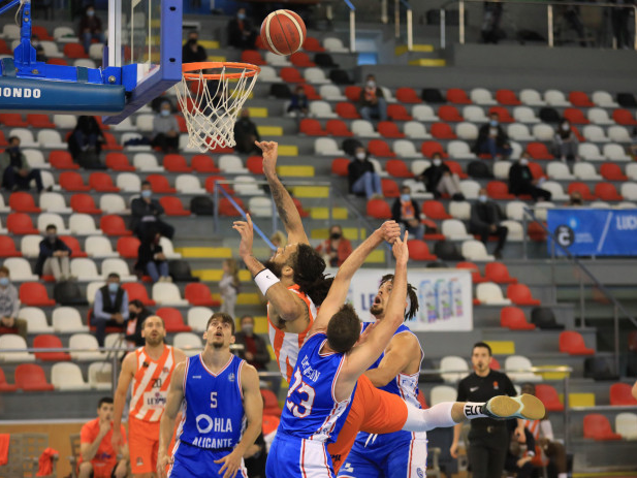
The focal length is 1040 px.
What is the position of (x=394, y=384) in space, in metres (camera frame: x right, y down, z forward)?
(0.56, 1.07, 7.61)

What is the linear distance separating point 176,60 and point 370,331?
7.49ft

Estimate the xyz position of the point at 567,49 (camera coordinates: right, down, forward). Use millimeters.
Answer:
(5991, -4574, 24952)

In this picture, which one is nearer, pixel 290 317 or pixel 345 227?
pixel 290 317

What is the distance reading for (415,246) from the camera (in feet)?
59.9

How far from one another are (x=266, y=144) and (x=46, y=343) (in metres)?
7.97

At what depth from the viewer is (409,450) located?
7575mm

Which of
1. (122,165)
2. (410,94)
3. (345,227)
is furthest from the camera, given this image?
(410,94)

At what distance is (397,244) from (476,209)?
13356mm

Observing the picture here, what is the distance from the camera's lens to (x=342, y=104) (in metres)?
22.6

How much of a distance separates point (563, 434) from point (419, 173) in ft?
26.8

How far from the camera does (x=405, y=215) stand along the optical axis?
61.0 ft

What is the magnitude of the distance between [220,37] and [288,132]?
3.41 m

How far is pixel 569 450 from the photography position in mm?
13855

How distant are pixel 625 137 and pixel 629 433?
418 inches

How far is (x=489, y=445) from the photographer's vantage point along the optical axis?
35.5ft

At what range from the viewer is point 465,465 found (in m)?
13.0

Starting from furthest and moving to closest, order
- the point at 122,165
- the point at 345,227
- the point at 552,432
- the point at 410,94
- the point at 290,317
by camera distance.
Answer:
the point at 410,94, the point at 122,165, the point at 345,227, the point at 552,432, the point at 290,317

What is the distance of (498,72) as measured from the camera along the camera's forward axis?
2436cm

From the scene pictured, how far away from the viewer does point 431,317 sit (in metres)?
16.1

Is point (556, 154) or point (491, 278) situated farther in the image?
point (556, 154)

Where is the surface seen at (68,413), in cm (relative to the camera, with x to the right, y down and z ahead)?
(-313, 219, 1307)

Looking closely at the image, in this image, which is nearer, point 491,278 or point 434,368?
point 434,368
